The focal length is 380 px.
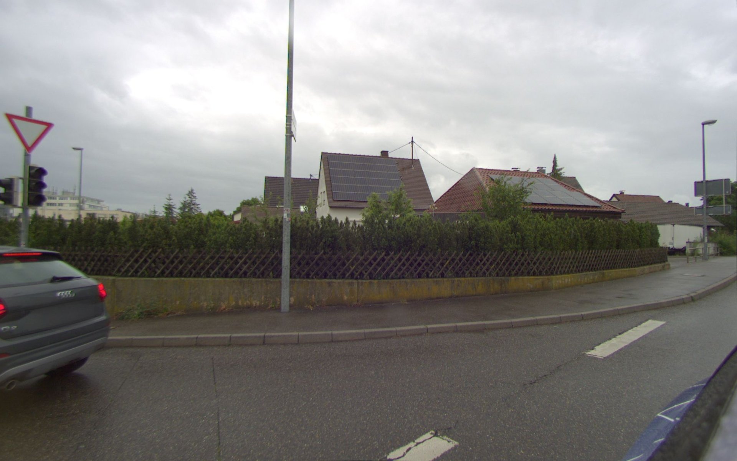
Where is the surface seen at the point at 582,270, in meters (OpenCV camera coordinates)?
(5.85, 1.14, 10.18)

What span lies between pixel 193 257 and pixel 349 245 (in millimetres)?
3253

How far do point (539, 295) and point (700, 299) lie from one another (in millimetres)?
3534

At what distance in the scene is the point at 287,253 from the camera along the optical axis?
730cm

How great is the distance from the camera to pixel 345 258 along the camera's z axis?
7.81 metres

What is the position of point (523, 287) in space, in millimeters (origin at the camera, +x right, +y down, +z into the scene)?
(3781, 1387, 9018)

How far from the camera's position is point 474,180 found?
21.4 m

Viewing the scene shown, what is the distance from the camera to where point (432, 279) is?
27.2ft

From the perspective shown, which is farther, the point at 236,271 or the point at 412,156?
the point at 412,156

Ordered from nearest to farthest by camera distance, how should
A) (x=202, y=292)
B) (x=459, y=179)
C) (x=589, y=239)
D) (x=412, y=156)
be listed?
(x=202, y=292) → (x=589, y=239) → (x=459, y=179) → (x=412, y=156)

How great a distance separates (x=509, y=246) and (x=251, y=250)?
5.90m

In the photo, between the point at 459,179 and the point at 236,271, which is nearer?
the point at 236,271

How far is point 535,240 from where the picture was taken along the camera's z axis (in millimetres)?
9536

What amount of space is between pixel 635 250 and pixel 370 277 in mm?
10129

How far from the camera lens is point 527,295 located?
864cm

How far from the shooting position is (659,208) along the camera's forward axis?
117 feet

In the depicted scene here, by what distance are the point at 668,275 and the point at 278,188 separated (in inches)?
1804

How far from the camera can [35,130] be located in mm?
8077

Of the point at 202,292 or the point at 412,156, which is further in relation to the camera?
the point at 412,156

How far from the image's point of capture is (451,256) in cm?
852

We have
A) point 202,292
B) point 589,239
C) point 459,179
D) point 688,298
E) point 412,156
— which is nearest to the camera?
point 202,292

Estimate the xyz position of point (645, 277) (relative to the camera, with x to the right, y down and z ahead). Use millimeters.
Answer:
(8676, 1511, 11742)

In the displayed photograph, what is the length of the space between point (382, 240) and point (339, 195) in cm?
2272
